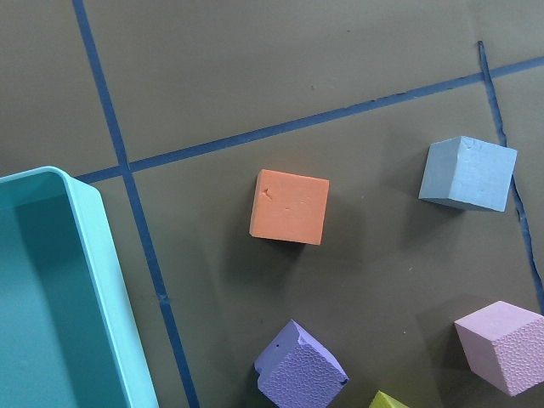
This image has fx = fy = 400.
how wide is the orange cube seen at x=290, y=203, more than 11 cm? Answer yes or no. No.
